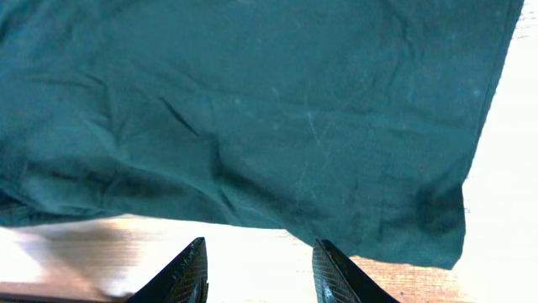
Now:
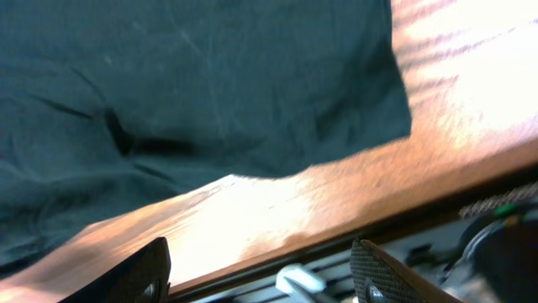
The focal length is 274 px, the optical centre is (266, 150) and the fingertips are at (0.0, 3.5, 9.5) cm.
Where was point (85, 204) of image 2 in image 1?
[149, 198]
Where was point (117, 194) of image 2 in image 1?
[179, 201]
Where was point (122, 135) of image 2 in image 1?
[217, 160]
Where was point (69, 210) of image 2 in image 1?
[134, 197]
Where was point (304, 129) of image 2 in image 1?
[368, 224]
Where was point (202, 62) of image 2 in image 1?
[313, 139]
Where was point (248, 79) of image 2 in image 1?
[340, 166]
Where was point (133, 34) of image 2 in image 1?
[268, 94]
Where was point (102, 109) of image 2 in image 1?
[208, 132]
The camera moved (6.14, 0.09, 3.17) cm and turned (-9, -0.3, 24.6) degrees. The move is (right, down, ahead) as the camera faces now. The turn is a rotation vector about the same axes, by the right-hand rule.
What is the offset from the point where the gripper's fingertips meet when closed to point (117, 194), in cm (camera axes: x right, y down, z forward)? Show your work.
In image 1: (179, 201)
Lens distortion: small
Corrected for the turn = (179, 201) rotated by (9, 0.3, -24.6) degrees = (202, 189)
Disparity in x = 202 - 117 = 85 px
Pixels from centre = 202 - 266 = -64 px
Depth = (focal length * move right - pixels from centre * move ahead) / disparity = (274 * 6.14 - (-64) * 3.17) / 85 = (1682.36 - (-202.88)) / 85 = 1885.24 / 85 = 22.2 cm
Right of the camera ~ -12.3 cm
Down from the camera ~ 3.6 cm
From the fingertips = (right, down, depth) - fingertips = (-12.3, 3.6, 22.2) - (0.0, 3.5, 9.5) = (-12.3, 0.1, 12.7) cm
Between the fingers? no
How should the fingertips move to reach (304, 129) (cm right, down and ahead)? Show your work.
In image 1: (368, 224)
Lens distortion: small
Corrected for the turn = (368, 224) rotated by (9, 0.3, -24.6) degrees = (380, 133)
Disparity in x = 380 - 304 = 76 px
Pixels from centre = 380 - 266 = 114 px
Depth = (focal length * move right - pixels from centre * move ahead) / disparity = (274 * 6.14 - 114 * 3.17) / 76 = (1682.36 - 361.38) / 76 = 1320.98 / 76 = 17.4 cm
Right of the camera = (x - centre x) * depth / focal length = (304 - 266) * 17.4 / 274 = 2.4 cm
Down from the camera = (y - centre y) * depth / focal length = (129 - 150) * 17.4 / 274 = -1.3 cm
From the fingertips = (right, down, depth) - fingertips = (2.4, -1.3, 17.4) - (0.0, 3.5, 9.5) = (2.4, -4.8, 7.9) cm
Between the fingers? no
